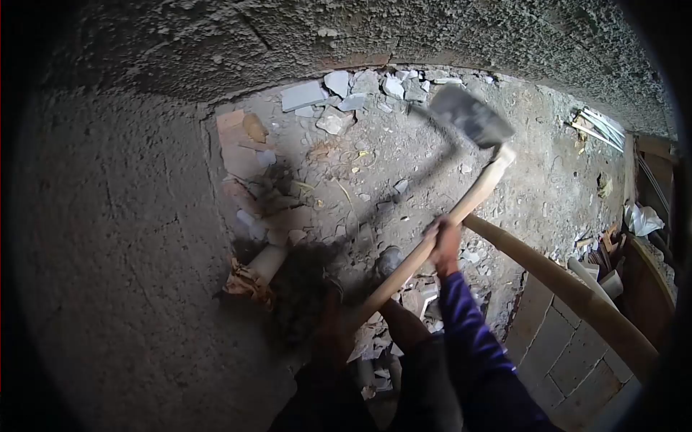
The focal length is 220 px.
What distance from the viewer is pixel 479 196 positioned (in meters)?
0.455

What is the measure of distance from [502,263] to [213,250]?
3.863 ft

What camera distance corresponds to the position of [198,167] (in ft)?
1.875

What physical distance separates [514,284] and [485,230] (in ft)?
2.033

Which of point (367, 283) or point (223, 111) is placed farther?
point (367, 283)

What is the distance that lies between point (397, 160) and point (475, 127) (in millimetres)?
295

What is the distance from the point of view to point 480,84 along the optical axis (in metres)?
0.625

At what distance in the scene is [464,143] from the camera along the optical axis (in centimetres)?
72.7

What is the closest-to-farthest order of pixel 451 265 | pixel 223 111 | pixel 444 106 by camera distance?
pixel 451 265
pixel 444 106
pixel 223 111

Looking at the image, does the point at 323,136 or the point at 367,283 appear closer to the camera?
the point at 323,136

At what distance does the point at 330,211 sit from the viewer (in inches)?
30.60

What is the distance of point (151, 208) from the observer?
356 millimetres

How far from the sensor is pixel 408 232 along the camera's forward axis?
83.6cm

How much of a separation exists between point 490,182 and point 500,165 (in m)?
0.063

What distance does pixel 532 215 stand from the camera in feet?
2.604

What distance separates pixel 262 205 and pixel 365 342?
2.659ft

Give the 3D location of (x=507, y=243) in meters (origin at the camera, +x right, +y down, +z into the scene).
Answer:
(0.421, 0.077, 0.480)

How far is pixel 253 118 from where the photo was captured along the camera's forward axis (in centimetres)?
66.1

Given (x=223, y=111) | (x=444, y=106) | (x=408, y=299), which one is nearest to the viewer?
(x=444, y=106)

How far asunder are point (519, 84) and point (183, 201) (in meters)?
1.246

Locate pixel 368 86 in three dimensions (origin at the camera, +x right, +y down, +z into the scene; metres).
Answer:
(0.058, -0.408, 0.622)

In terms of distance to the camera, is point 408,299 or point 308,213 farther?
point 408,299

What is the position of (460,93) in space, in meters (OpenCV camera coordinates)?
(0.271, -0.297, 0.436)
